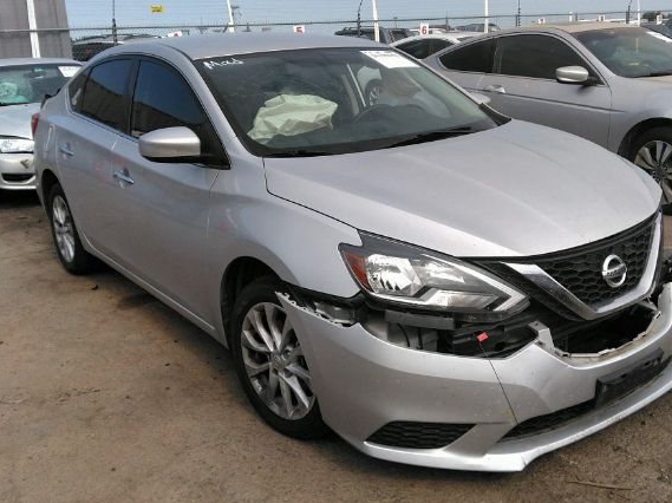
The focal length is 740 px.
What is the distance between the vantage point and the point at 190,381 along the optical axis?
144 inches

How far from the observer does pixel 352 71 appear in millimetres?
3852

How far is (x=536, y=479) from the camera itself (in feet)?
8.80

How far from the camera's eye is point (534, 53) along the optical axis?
6775mm

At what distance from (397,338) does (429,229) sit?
0.38 meters

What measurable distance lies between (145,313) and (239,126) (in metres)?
1.74

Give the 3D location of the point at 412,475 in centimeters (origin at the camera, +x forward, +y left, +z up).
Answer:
(276, -28, -82)

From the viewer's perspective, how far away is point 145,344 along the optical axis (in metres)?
4.13

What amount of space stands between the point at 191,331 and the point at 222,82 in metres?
1.49

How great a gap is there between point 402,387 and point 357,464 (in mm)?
565

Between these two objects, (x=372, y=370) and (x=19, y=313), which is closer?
(x=372, y=370)

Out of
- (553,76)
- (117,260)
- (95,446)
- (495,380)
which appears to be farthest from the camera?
(553,76)

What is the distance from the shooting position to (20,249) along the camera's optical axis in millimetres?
6185

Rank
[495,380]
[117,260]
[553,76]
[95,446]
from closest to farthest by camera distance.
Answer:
[495,380] → [95,446] → [117,260] → [553,76]

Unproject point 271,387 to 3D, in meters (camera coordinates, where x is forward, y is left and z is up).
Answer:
(3.06, 0.26, -0.55)

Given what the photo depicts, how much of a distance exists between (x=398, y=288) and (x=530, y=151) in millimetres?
1168

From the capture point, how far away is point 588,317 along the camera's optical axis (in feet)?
8.24

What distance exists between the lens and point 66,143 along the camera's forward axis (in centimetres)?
482

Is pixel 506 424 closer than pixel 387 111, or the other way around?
pixel 506 424

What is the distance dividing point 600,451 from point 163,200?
2242 millimetres

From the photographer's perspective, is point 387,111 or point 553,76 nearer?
point 387,111

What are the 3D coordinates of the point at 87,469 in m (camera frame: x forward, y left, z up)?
(2.99, 0.96, -0.84)

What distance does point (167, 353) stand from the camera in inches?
157
